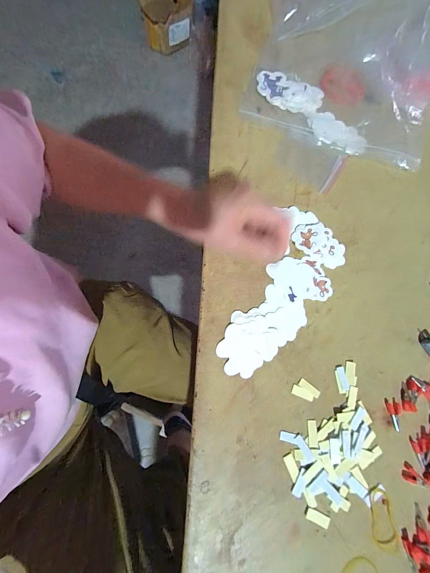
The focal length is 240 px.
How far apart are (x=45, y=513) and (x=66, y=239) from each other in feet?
3.153

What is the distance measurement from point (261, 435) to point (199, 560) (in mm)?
132

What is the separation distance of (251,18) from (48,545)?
2.955 ft

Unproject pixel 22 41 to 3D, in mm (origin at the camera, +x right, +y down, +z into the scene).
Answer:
(-1004, -1278, 1258)

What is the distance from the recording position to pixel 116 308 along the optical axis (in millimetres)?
397

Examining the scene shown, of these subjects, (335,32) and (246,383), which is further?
(335,32)

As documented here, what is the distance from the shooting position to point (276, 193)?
1.173ft

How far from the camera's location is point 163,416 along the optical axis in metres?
0.767

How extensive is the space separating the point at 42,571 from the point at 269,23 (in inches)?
35.92

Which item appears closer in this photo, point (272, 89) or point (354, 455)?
point (354, 455)

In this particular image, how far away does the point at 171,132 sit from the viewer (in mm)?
1263

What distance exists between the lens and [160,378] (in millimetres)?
383

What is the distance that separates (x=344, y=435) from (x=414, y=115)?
50.5 cm

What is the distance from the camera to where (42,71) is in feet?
4.143

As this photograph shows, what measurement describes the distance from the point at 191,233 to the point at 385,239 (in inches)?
11.96

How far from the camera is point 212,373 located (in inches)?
11.66

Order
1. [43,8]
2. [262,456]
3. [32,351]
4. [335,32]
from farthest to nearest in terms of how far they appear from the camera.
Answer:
[43,8]
[335,32]
[262,456]
[32,351]

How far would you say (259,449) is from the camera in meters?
0.280

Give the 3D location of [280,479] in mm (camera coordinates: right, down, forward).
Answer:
(74, 220, 275)

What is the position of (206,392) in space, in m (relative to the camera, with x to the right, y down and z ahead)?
(-0.011, 0.128, 0.290)

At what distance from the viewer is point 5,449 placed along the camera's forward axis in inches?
9.39

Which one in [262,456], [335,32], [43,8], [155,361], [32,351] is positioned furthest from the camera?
[43,8]

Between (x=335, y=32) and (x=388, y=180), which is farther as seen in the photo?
(x=335, y=32)
